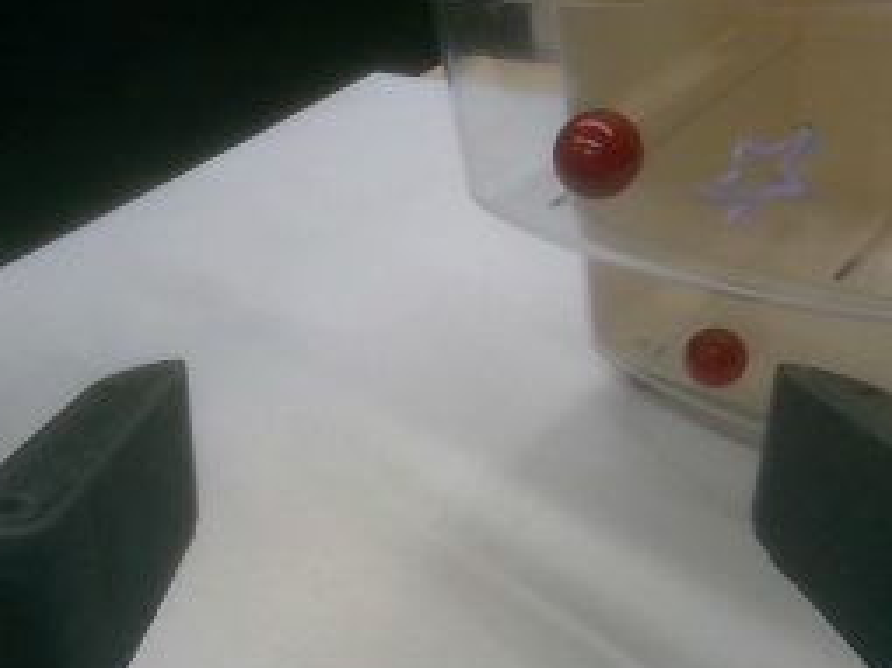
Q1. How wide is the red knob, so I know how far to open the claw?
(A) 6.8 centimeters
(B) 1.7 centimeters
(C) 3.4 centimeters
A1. B

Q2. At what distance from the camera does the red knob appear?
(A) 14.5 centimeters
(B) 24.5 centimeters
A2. A

